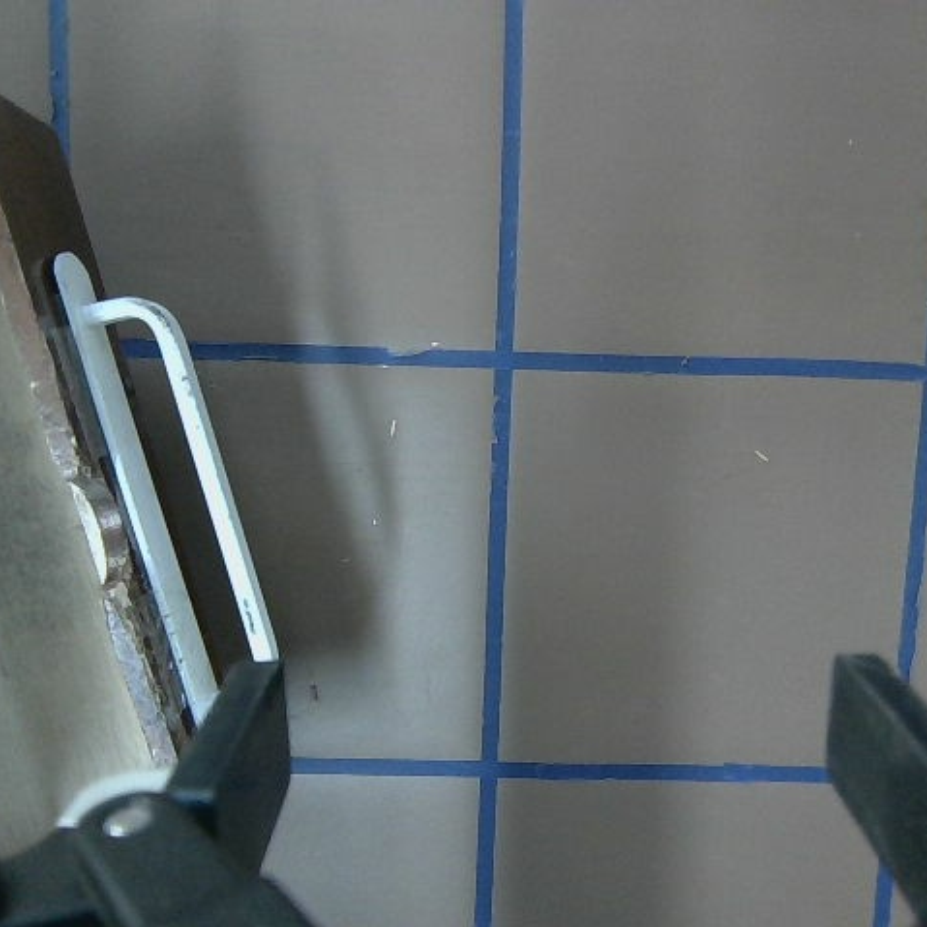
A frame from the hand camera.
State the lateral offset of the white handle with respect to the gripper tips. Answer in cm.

Close to 16.2 centimeters to the left.

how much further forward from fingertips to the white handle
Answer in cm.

Looks like 18.3 centimeters.

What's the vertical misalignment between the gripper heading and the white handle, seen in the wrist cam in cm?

Shift 5.4 centimeters up to line up.

